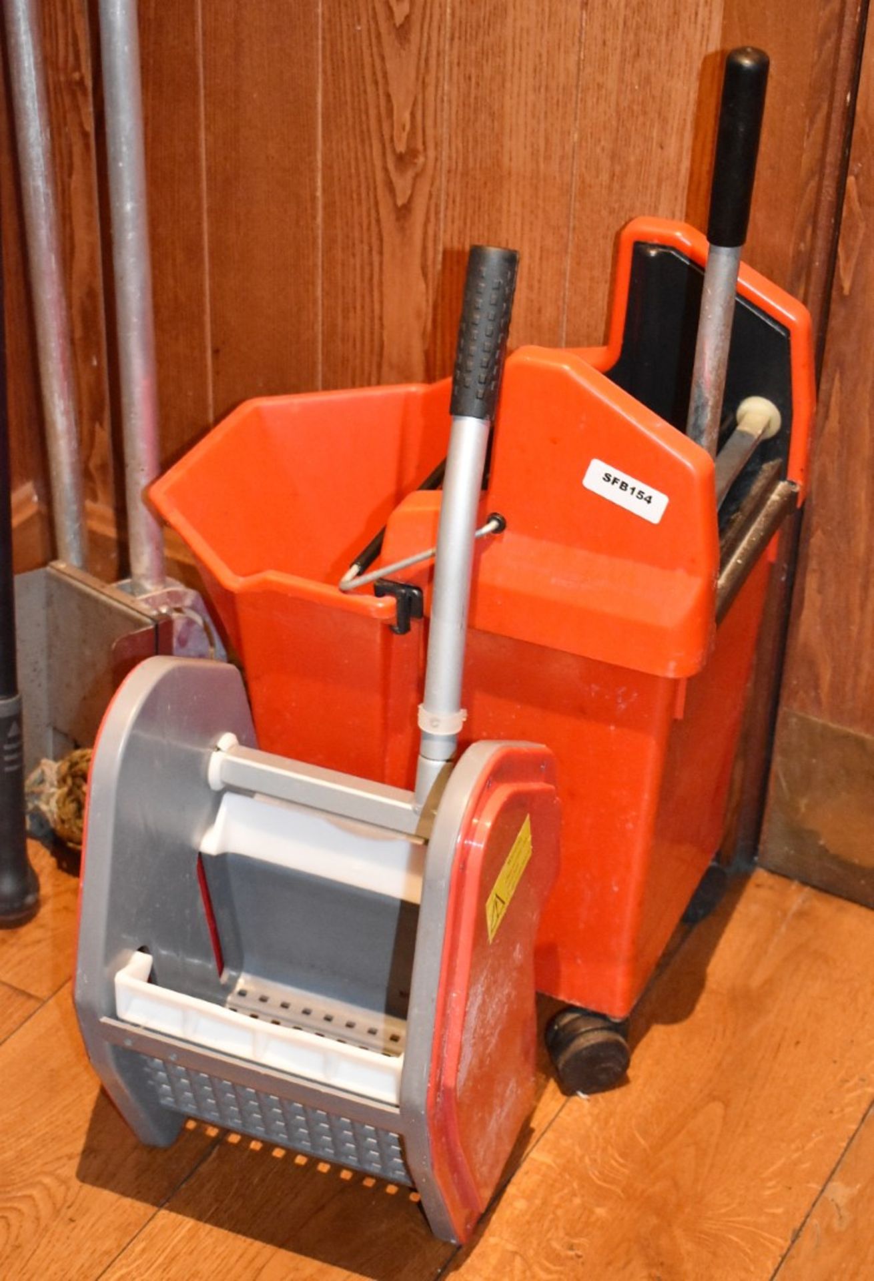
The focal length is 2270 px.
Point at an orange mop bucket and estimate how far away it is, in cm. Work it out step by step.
Location: (549, 591)
Edge pixels: (446, 385), (664, 943)
Apparent span = √((664 - 446)² + (943 - 385)²) = 599 px
Physical span ≈ 41.2 cm
Distance = focal length · physical span / apparent span = 2270 · 41.2 / 599 = 156.1 cm
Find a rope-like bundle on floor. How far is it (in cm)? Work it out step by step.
Location: (61, 796)
Edge pixels: (57, 835), (65, 756)
Apparent span = √((65 - 57)² + (835 - 756)²) = 79 px
Physical span ≈ 6.6 cm
Distance = focal length · physical span / apparent span = 2270 · 6.6 / 79 = 189.6 cm
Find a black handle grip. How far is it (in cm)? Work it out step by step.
Location: (738, 146)
Edge pixels: (726, 246), (748, 49)
Apparent span = √((748 - 726)² + (246 - 49)²) = 198 px
Physical span ≈ 12.3 cm
Distance = focal length · physical span / apparent span = 2270 · 12.3 / 198 = 141.0 cm
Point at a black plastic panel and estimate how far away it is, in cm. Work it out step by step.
Location: (676, 353)
Edge pixels: (632, 256), (783, 474)
Apparent span = √((783 - 632)² + (474 - 256)²) = 265 px
Physical span ≈ 18.7 cm
Distance = focal length · physical span / apparent span = 2270 · 18.7 / 265 = 160.2 cm
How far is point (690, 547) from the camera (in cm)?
144.2
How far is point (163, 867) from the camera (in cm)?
151.5
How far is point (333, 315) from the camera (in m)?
1.834
